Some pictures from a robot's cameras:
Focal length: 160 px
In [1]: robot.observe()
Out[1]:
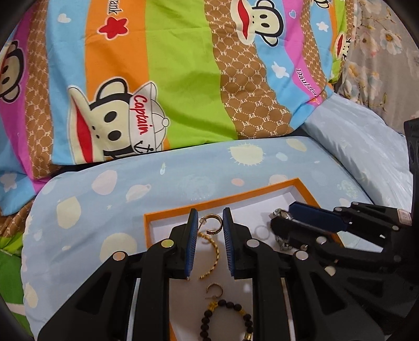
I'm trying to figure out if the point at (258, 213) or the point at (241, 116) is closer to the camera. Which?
The point at (258, 213)
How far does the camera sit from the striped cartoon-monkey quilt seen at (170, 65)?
10.5 in
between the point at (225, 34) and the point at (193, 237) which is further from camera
The point at (225, 34)
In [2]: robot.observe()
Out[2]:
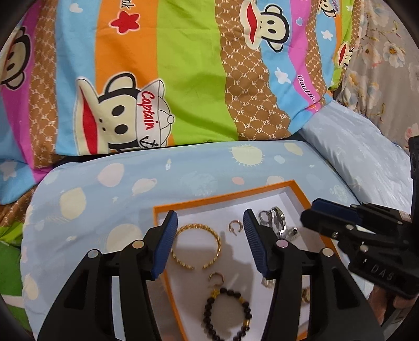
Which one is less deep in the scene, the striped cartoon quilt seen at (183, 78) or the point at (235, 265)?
The point at (235, 265)
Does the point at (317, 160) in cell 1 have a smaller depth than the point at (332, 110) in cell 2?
Yes
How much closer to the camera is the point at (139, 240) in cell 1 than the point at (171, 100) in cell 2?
5.4 in
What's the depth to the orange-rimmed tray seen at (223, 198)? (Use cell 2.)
7.8 in
